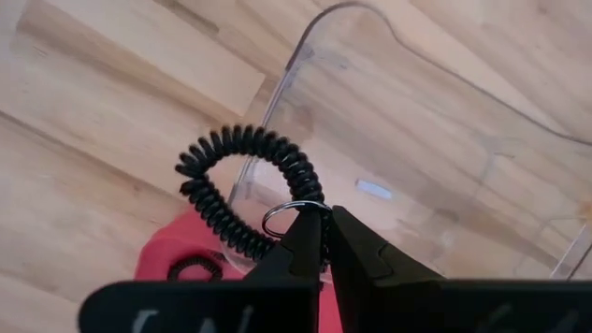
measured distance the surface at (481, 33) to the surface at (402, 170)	0.146m
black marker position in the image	No black marker in this image
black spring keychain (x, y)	(245, 189)
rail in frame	N
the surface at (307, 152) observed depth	0.282m
